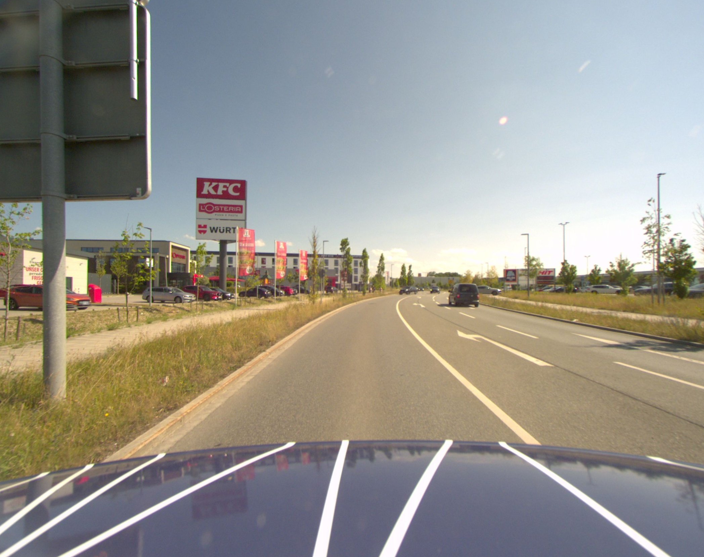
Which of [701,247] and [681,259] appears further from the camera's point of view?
[681,259]

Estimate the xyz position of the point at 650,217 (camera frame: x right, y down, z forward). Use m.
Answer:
(18.03, -3.68, 19.05)

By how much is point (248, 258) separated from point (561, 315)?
22.0 meters

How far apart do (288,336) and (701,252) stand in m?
12.8

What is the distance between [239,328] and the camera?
32.9 ft

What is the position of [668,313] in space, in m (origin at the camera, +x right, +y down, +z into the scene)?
(15.53, 1.73, 15.38)

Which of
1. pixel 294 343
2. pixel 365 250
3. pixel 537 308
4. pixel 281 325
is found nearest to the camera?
pixel 294 343

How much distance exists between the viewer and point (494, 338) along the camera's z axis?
9690mm

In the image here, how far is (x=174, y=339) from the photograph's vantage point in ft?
26.5

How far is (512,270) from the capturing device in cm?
5574

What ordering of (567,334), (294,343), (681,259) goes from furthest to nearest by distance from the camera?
(681,259), (567,334), (294,343)

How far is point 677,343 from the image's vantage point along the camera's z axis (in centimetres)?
897

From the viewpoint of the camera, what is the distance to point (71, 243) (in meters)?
54.9

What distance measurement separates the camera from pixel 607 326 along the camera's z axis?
39.4 ft

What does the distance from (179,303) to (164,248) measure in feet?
118

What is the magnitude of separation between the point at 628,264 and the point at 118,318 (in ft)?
140

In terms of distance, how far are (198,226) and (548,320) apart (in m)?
51.6

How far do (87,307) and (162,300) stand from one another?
347 inches

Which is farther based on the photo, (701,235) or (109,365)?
(701,235)

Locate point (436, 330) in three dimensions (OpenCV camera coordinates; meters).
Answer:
(3.06, 1.93, 11.27)

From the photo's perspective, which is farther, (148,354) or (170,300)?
(170,300)

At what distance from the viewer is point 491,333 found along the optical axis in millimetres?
10708

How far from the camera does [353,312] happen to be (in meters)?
19.2
